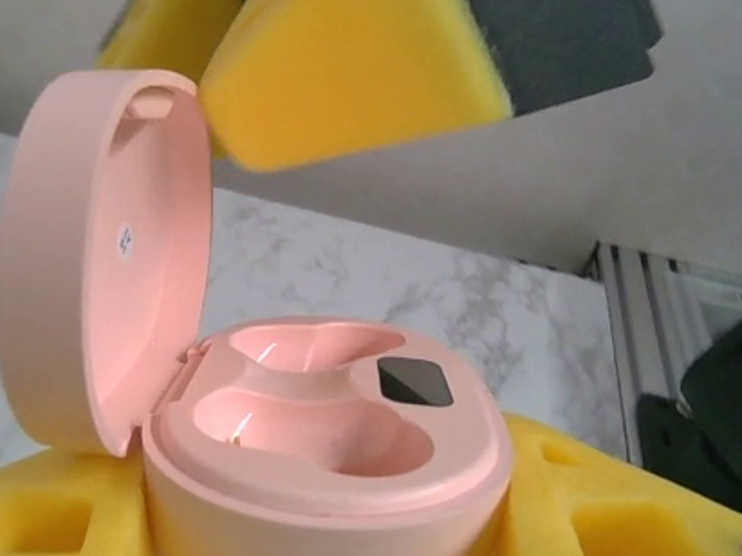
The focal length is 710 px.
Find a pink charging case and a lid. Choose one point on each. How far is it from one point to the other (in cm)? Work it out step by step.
Pink charging case: at (259, 470), depth ≈ 6.1 cm
Lid: at (69, 268), depth ≈ 6.0 cm
Gap in the image plane ≈ 2.4 cm
Depth gap = 6.1 − 6.0 = 0.1 cm
Total distance = √(gap in the image plane² + depth gap²) = √(2.4² + 0.1²) = 2.4 cm
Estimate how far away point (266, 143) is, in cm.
9.6
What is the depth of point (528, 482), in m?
0.07
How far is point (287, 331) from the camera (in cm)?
10.1
